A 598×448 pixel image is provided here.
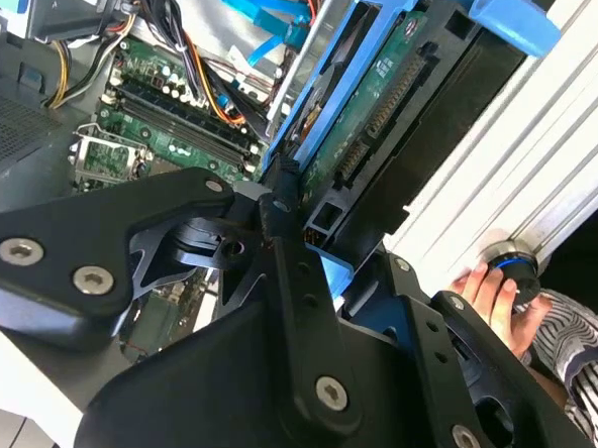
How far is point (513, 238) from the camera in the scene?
1.615 feet

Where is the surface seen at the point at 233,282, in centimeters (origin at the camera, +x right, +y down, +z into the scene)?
(-1.8, 1.6, 11.2)

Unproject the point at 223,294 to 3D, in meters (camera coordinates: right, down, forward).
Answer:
(-0.021, 0.019, 0.110)

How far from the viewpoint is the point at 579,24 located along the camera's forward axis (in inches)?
14.63

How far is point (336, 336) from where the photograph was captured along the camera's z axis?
0.08 m

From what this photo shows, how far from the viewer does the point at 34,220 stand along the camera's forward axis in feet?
0.24

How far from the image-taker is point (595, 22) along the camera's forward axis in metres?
0.37

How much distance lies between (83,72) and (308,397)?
419 mm

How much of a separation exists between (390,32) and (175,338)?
0.40 meters

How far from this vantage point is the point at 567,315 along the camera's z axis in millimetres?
578

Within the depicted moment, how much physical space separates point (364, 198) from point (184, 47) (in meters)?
0.26

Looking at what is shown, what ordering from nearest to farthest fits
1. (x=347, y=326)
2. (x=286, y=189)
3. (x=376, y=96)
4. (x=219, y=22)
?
(x=347, y=326) < (x=376, y=96) < (x=286, y=189) < (x=219, y=22)

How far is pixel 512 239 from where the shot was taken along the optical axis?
493 millimetres

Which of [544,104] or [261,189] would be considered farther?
[544,104]

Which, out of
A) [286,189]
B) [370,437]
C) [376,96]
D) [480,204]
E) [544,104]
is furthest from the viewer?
[480,204]

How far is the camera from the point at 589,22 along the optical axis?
0.37m

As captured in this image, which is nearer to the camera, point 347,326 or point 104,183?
point 347,326

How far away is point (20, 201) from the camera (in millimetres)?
338

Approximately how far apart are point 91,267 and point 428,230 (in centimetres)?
46.3

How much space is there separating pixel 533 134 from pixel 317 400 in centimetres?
45.6

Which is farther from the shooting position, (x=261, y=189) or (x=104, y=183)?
(x=104, y=183)

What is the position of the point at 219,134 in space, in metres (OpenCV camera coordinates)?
(-0.079, -0.089, 0.397)
